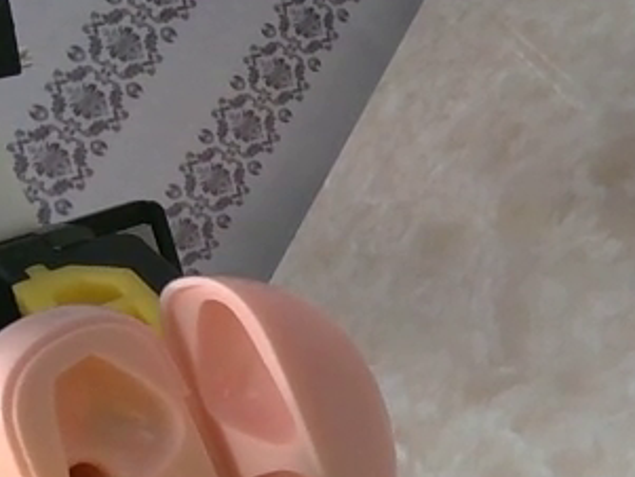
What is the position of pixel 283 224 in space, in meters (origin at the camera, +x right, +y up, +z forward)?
(-0.032, 0.014, 0.839)

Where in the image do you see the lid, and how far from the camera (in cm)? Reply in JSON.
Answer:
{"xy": [292, 440], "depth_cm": 10.2}

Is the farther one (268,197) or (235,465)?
(268,197)

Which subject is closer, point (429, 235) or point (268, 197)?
point (429, 235)

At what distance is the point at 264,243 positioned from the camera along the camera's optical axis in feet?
2.732

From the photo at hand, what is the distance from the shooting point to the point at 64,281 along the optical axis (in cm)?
15.3

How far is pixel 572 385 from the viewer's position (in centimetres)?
40.7

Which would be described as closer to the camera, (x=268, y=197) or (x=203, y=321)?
(x=203, y=321)

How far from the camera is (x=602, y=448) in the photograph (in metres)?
0.373

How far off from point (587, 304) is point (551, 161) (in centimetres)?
12.0

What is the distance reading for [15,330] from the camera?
10.1 cm

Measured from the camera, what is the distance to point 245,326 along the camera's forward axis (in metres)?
0.104

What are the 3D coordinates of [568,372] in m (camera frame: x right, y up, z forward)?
(0.129, -0.069, 0.414)

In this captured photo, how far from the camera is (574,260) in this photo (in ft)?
1.481

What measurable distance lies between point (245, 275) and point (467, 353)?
37.8 centimetres

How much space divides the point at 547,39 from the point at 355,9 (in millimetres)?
300

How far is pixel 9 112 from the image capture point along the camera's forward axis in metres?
0.725

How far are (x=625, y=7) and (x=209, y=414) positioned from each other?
50.2cm
